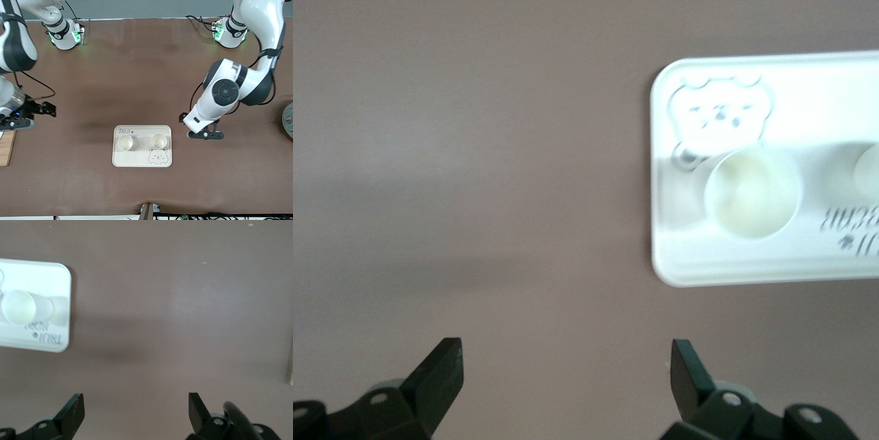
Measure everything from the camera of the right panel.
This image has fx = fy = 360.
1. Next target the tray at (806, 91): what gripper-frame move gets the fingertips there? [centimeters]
right: 22.2 / up: 17.6 / forward: 19.6
